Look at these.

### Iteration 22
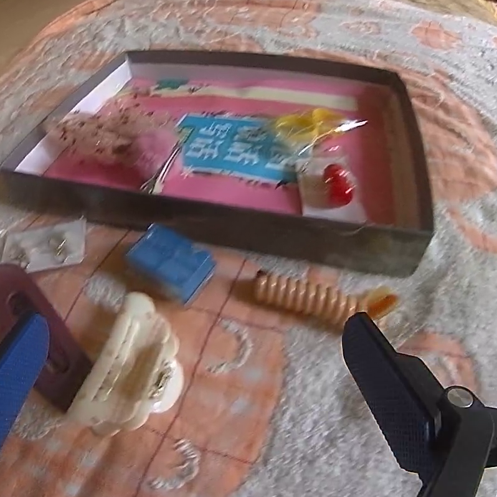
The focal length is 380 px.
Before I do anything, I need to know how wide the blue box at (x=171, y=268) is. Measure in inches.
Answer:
1.8

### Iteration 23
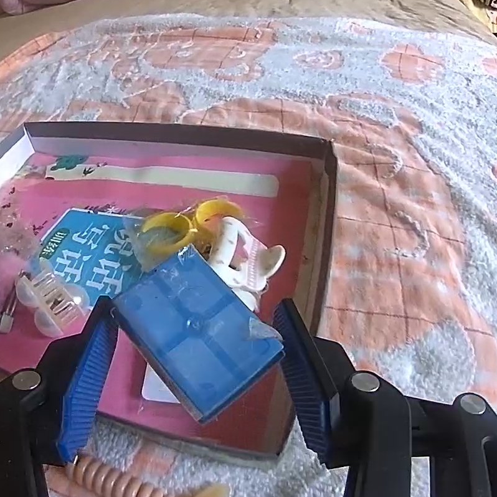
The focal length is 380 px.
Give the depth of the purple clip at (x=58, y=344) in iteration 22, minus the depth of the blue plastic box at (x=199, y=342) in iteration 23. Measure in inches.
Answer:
3.8
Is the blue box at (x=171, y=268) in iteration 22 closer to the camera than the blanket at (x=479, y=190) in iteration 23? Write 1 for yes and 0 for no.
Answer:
1
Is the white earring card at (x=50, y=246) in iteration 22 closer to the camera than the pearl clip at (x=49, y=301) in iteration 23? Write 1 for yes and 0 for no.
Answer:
0
